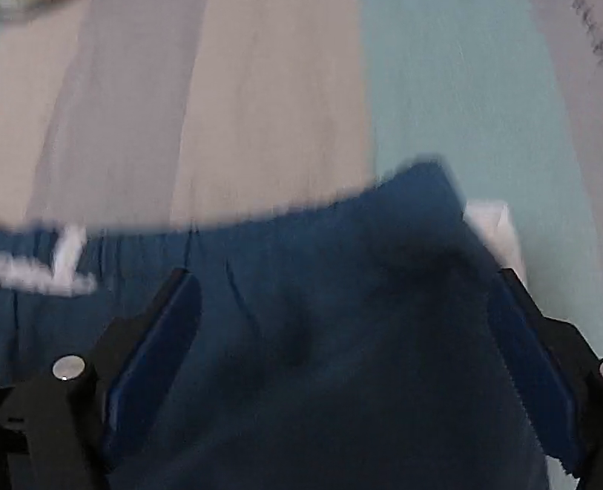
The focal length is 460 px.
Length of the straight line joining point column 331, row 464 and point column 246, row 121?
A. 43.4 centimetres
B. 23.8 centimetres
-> B. 23.8 centimetres
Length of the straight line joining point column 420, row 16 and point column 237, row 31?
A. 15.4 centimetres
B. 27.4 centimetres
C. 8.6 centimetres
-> A. 15.4 centimetres
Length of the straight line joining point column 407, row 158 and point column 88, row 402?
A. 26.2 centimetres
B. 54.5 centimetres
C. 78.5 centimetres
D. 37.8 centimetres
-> A. 26.2 centimetres
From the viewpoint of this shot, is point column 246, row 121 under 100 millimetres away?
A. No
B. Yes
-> A. No
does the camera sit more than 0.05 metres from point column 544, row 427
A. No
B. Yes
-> B. Yes
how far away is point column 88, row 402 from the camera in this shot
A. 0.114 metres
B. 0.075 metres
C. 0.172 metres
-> B. 0.075 metres
